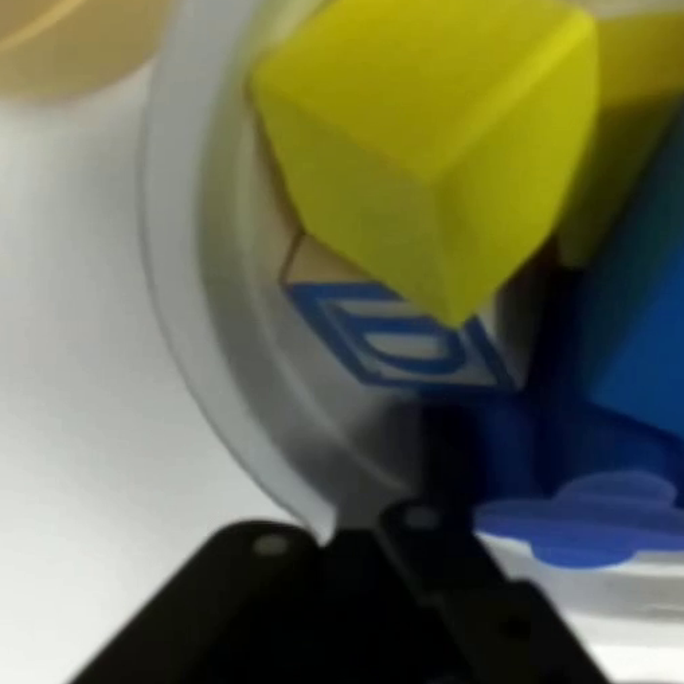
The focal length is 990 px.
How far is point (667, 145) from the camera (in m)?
0.126
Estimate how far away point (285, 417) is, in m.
0.151
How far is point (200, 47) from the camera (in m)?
0.127
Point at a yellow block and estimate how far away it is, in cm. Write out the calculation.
Location: (428, 89)
Endpoints: (302, 27), (565, 202)
Size in pixels = √((565 − 302)² + (202 − 27)²) = 316 px
Real size ≈ 4.1 cm
Depth = focal length × real size / size in pixels = 990 × 4.1 / 316 = 12.8 cm
